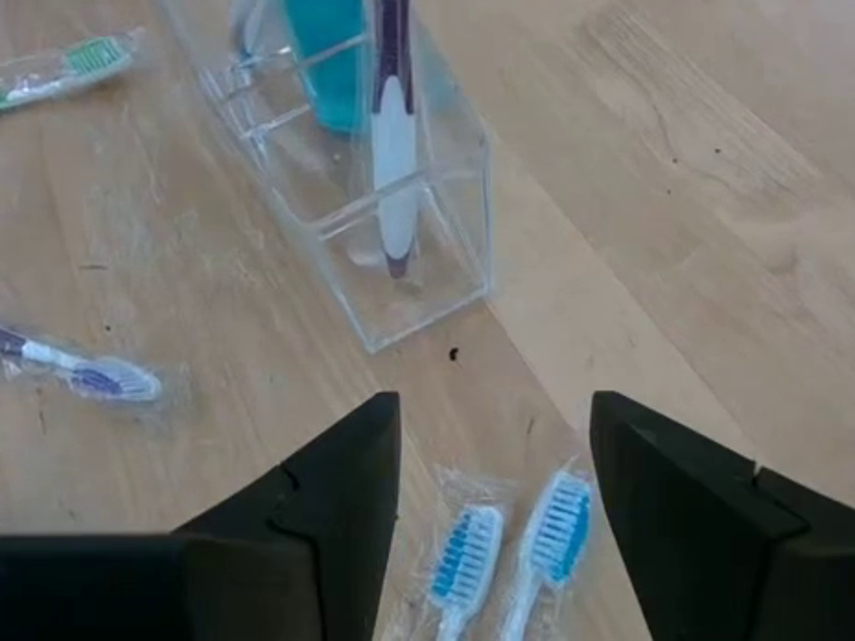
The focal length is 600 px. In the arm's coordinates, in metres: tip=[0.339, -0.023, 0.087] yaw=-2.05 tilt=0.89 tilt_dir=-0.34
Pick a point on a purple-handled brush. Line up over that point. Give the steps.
Purple-handled brush: at (391, 126)
Spot straight below the gripper: (517, 510)
Offset right in the image: about -0.029 m
Offset up in the image: about 0.104 m
Image right, in the arm's axes = (cos(yaw), sin(yaw)) = (cos(-2.05), sin(-2.05)) = (-0.461, -0.887)
Image up, in the arm's axes = (-sin(yaw), cos(yaw)) = (0.887, -0.461)
Move = offset right * image right + offset up * image up = -0.029 * (-0.461, -0.887) + 0.104 * (0.887, -0.461) = (0.106, -0.022) m
Goal = tip + move = (0.339, -0.023) + (0.106, -0.022) = (0.445, -0.045) m
Length of the move = sqrt(0.106^2 + (-0.022)^2) = 0.108 m
Already lined up (within 0.02 m)? 0.108 >= 0.02, so no
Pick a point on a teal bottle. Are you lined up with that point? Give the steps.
Teal bottle: at (328, 43)
Spot straight below the gripper: (517, 510)
Offset right in the image: about -0.058 m
Offset up in the image: about 0.159 m
Image right, in the arm's axes = (cos(yaw), sin(yaw)) = (cos(-2.05), sin(-2.05)) = (-0.461, -0.887)
Image up, in the arm's axes = (-sin(yaw), cos(yaw)) = (0.887, -0.461)
Move = offset right * image right + offset up * image up = -0.058 * (-0.461, -0.887) + 0.159 * (0.887, -0.461) = (0.168, -0.022) m
Goal = tip + move = (0.339, -0.023) + (0.168, -0.022) = (0.507, -0.045) m
Length of the move = sqrt(0.168^2 + (-0.022)^2) = 0.169 m
Lined up (within 0.02 m)? 0.169 >= 0.02, so no
